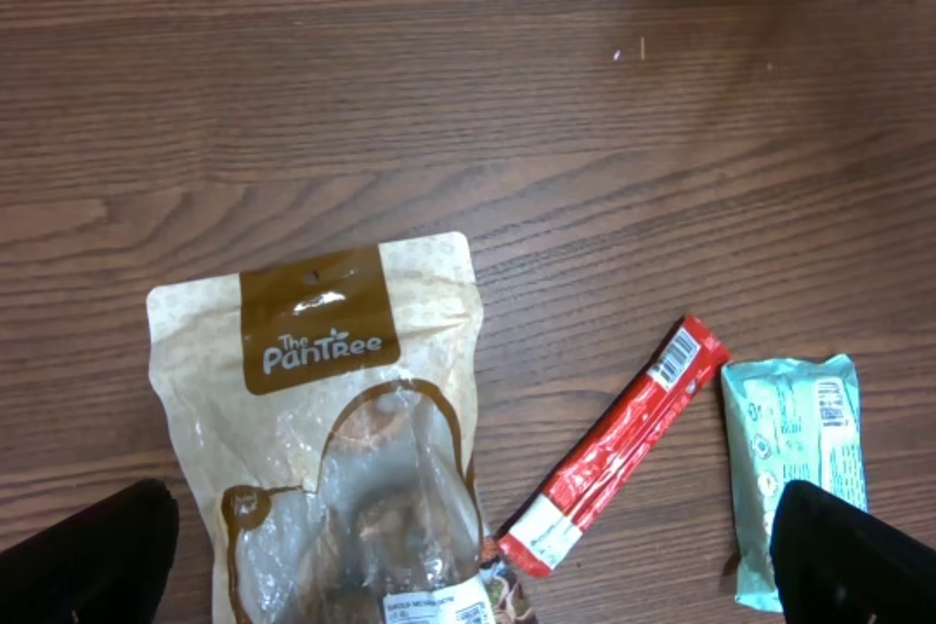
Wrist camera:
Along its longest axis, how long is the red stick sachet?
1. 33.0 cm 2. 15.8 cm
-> 2
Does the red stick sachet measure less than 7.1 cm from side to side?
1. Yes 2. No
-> 1
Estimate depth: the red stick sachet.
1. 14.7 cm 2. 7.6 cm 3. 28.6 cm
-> 3
